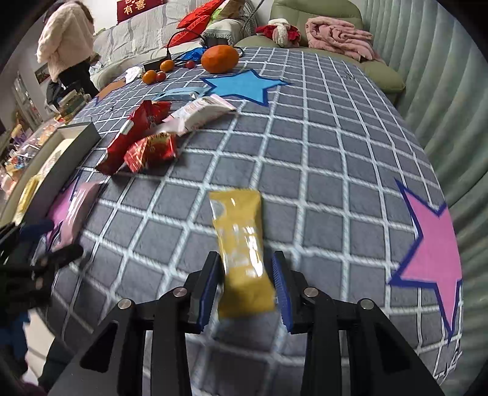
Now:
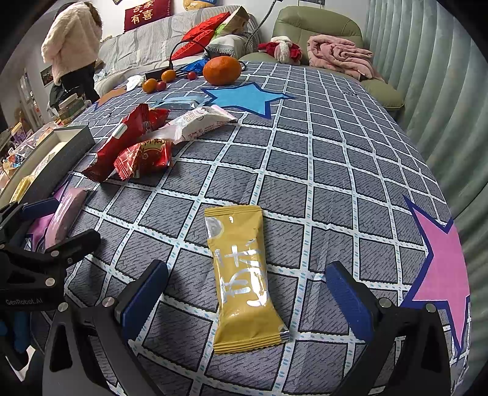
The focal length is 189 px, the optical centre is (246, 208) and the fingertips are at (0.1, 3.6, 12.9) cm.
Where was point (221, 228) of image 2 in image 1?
[224, 210]
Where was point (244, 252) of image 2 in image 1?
[244, 230]
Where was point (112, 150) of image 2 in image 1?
[121, 145]
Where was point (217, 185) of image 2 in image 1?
[219, 172]
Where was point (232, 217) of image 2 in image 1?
[234, 200]
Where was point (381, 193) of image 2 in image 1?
[372, 176]
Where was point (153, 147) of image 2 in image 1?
[159, 141]
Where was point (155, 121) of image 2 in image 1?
[158, 114]
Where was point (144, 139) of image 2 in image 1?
[150, 134]
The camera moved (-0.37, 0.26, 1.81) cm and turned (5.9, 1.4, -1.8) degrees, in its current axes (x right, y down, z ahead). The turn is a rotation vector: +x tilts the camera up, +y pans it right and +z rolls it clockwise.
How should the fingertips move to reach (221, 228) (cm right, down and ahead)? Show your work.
Same point in image 1: (224, 210)
Lens distortion: small
With the camera's turn undone = (224, 210) rotated by (-5.9, -1.4, 1.8) degrees = (219, 229)
Disparity in x = 219 − 221 = -2 px, too small to triangulate
Estimated depth ≈ 12.1 cm
Right of the camera = (x − centre x) × depth ÷ focal length = (221 − 246) × 12.1 ÷ 189 = -1.6 cm
Down from the camera = (y − centre y) × depth ÷ focal length = (228 − 208) × 12.1 ÷ 189 = 1.3 cm
From the fingertips = (right, down, depth) − fingertips = (-1.6, 1.3, 12.1) − (0.1, 3.6, 12.9) = (-1.7, -2.3, -0.8) cm
If I closed now, would that point be between the fingertips? no
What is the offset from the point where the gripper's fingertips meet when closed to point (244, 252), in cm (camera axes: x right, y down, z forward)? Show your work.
Same point in image 1: (244, 230)
Lens distortion: small
With the camera's turn undone = (244, 230) rotated by (-5.9, -1.4, 1.8) degrees = (238, 250)
Disparity in x = 238 − 244 = -6 px, too small to triangulate
Estimated depth ≈ 10.4 cm
Right of the camera = (x − centre x) × depth ÷ focal length = (244 − 246) × 10.4 ÷ 189 = -0.1 cm
Down from the camera = (y − centre y) × depth ÷ focal length = (252 − 208) × 10.4 ÷ 189 = 2.4 cm
From the fingertips = (right, down, depth) − fingertips = (-0.1, 2.4, 10.4) − (0.1, 3.6, 12.9) = (-0.2, -1.2, -2.5) cm
If I closed now, would that point be between the fingertips? maybe
